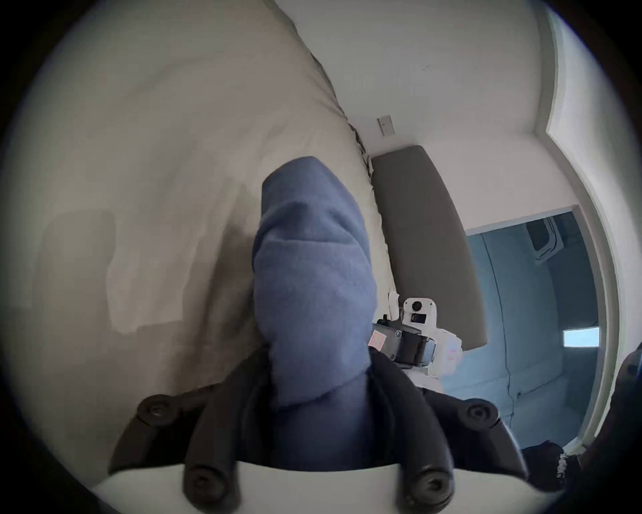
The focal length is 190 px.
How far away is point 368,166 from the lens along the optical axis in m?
1.330

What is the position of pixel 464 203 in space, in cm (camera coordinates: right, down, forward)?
(96.2, -36.3, 100.7)

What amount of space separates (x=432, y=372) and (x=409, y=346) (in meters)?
0.080

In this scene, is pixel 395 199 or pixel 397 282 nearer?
pixel 397 282

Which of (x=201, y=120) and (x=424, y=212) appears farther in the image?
(x=424, y=212)

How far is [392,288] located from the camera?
890 mm

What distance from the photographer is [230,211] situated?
0.376 feet

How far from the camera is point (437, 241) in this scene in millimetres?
966

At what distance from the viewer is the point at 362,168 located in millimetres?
953

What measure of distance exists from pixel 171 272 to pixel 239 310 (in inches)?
1.91

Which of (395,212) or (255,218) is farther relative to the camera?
(395,212)

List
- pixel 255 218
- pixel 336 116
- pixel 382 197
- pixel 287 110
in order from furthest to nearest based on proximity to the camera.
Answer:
pixel 382 197
pixel 336 116
pixel 287 110
pixel 255 218

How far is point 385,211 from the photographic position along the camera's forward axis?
119.1 centimetres

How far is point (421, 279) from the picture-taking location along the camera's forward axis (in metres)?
0.942

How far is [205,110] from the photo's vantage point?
9.5 cm

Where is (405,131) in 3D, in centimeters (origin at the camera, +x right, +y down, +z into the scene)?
(65.6, -98.8, 117.4)

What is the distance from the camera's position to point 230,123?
4.74 inches

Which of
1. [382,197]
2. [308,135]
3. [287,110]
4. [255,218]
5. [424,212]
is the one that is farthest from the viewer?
[382,197]

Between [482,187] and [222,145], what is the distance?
154.5cm

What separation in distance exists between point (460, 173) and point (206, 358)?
164.0 centimetres

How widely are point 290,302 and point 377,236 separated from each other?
751 mm

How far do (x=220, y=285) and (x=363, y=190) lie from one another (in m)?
0.721

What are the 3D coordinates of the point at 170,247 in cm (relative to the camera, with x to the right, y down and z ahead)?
(-7.4, -0.5, 7.4)
